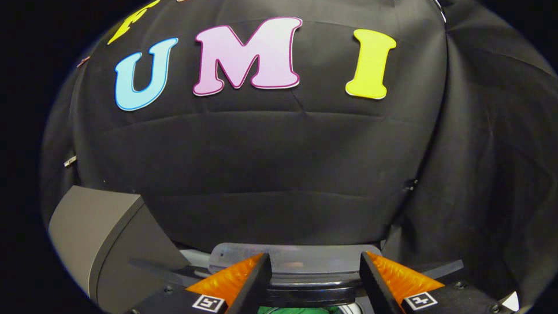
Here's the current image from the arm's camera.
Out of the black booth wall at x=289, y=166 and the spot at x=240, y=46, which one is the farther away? The black booth wall at x=289, y=166, I'd say.
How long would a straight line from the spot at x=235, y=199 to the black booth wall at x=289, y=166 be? About 27.1 cm, straight-line.
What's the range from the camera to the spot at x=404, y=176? It's roughly 69.0 cm from the lens.
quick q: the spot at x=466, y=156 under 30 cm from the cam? no
